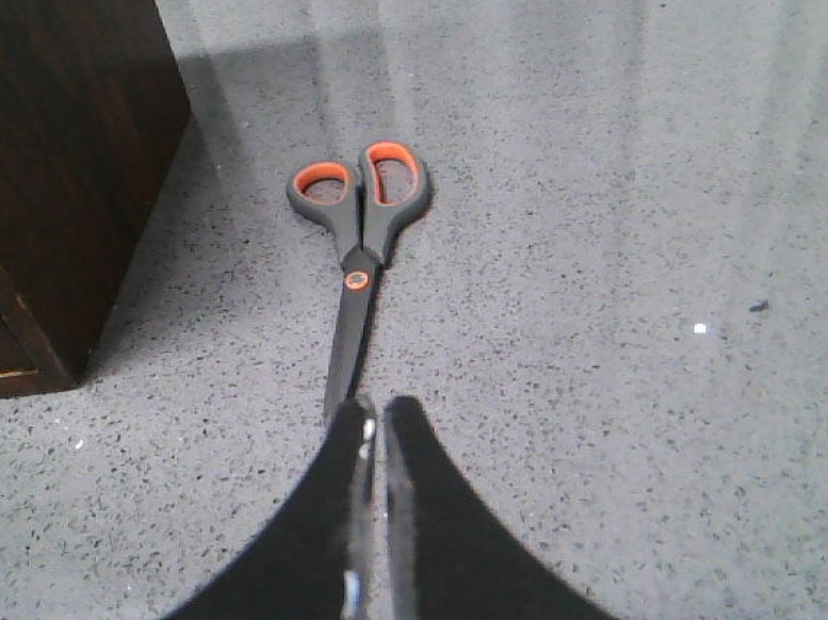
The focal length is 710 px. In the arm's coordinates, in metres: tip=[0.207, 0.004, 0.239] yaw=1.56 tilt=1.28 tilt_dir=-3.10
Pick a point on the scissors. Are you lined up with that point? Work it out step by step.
Scissors: pixel (363, 221)
Going straight down, the gripper lands: below the image
Error right in the image ≈ -0.023 m
Error up in the image ≈ 0.230 m
Image right, in the arm's axes = (cos(yaw), sin(yaw)) = (cos(1.56), sin(1.56)) = (0.011, 1.000)
Image up, in the arm's axes = (-sin(yaw), cos(yaw)) = (-1.000, 0.011)
Move = error right × image right + error up × image up = -0.023 × (0.011, 1.000) + 0.230 × (-1.000, 0.011) = (-0.230, -0.020) m
Goal = tip + move = (0.207, 0.004) + (-0.230, -0.020) = (-0.023, -0.016) m
Distance to move = √((-0.230)² + (-0.020)²) = 0.231 m
Lined up (within 0.02 m)? 0.231 ≥ 0.02, so no
